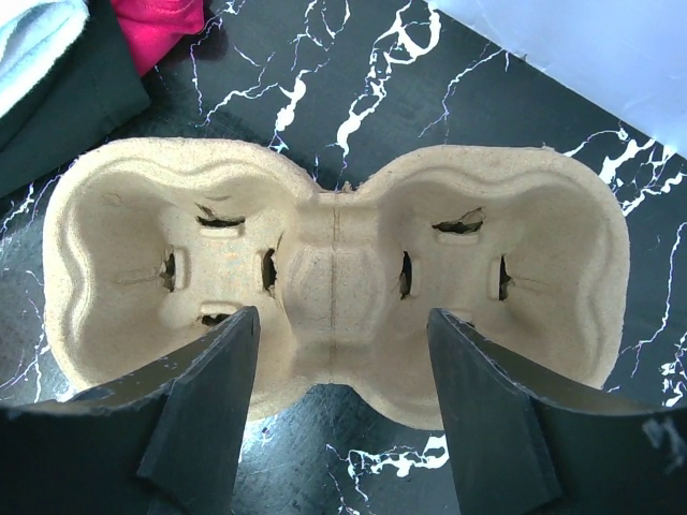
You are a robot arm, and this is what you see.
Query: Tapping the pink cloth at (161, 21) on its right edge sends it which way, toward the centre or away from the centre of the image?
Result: away from the centre
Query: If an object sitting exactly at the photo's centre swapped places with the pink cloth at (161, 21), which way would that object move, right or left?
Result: left
